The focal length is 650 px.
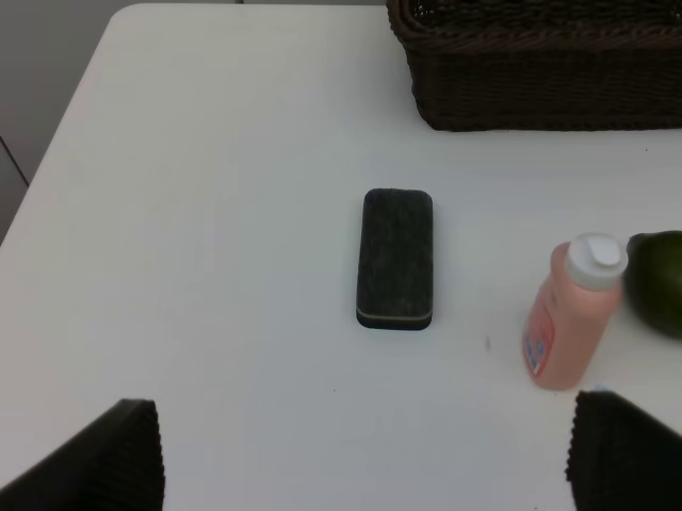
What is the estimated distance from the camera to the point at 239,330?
1.207ft

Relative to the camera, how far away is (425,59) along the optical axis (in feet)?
1.345

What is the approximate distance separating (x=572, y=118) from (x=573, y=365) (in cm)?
19.8

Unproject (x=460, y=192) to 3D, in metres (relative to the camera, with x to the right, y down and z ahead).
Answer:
(0.079, -0.039, 0.423)

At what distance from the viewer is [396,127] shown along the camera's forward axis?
1.515 feet

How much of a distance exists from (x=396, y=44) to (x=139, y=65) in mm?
205

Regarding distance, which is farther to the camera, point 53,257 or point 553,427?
point 53,257

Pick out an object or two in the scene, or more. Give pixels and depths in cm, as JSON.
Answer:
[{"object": "eraser", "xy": [398, 258], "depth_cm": 37.8}, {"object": "pink bottle", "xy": [566, 319], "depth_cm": 29.2}]

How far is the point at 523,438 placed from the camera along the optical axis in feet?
1.066

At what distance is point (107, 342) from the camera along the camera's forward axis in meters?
0.367

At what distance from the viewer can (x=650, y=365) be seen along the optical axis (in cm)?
34.5

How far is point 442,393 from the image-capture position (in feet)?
1.116

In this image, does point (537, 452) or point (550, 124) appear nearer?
point (537, 452)

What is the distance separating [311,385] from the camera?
0.346 meters

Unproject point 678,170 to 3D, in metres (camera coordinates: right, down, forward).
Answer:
(0.220, -0.053, 0.425)

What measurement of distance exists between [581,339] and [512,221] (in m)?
0.123

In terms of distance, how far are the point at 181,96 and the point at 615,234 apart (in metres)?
0.320
